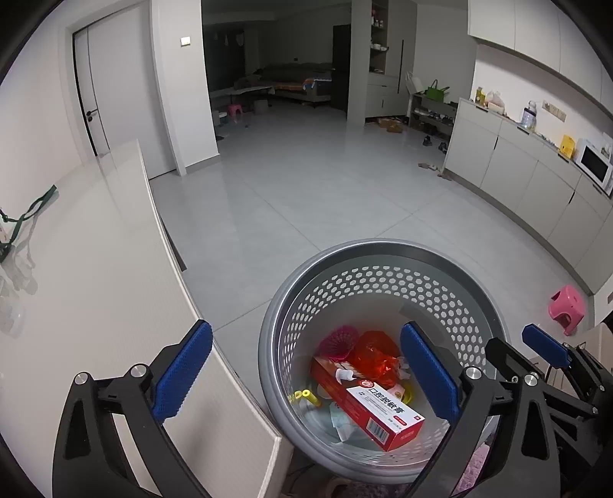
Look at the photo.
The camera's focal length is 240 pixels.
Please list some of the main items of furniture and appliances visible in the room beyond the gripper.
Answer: Cabinets, a microwave, a stool and a sofa
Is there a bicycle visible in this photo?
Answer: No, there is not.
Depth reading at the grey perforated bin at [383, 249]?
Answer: About 10.9 inches from the camera.
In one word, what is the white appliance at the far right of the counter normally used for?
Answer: Heating
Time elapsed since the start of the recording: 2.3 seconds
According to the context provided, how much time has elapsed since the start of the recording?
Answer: 2.3 seconds
